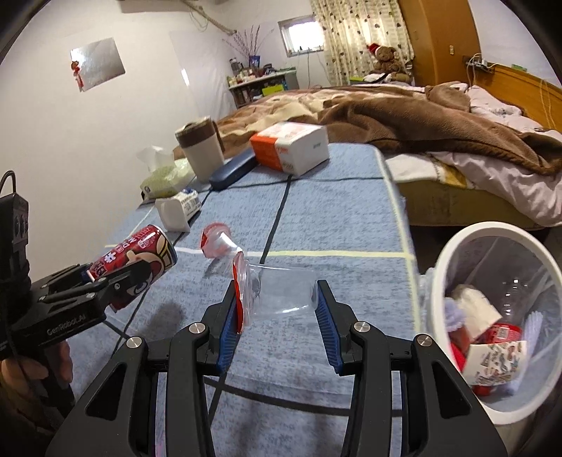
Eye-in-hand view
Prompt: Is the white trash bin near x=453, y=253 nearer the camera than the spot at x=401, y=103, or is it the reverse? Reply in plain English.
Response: Should be the white trash bin near x=453, y=253.

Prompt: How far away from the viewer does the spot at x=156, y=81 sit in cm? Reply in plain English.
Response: Roughly 122.5 cm.

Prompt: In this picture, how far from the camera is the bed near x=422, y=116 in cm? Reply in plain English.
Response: It's 44.6 cm away.

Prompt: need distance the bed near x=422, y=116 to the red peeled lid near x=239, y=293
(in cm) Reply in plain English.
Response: Around 66.2 cm, point to point.

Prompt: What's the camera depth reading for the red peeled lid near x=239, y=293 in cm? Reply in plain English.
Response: About 10.4 cm.

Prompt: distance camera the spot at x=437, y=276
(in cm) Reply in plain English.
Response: The camera is 16.0 cm from the spot at x=437, y=276.

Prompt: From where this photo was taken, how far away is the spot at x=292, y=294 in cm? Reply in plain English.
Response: It's roughly 12.8 cm from the lens.

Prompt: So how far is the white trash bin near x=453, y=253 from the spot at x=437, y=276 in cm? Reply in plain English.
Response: Roughly 4.3 cm.

